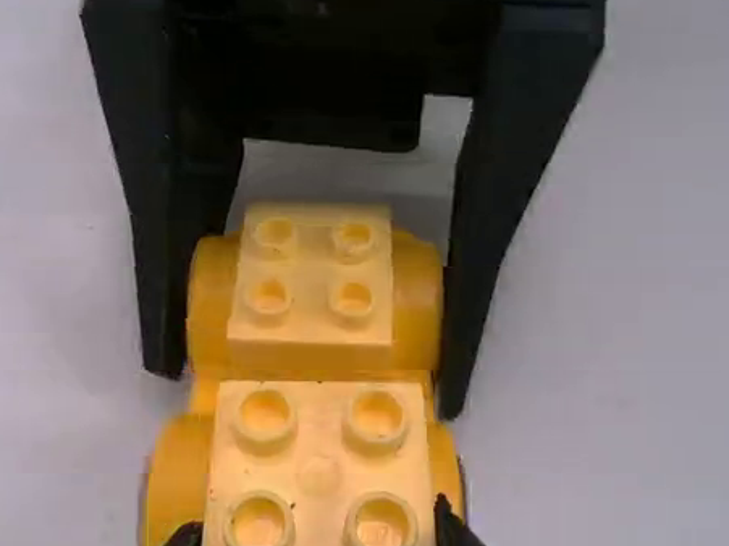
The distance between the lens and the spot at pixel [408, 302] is 13.3 cm.
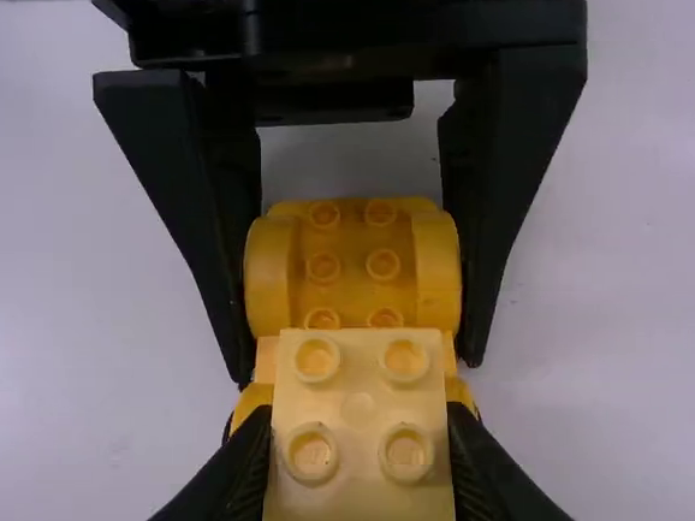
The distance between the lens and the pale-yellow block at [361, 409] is 8.7 cm.
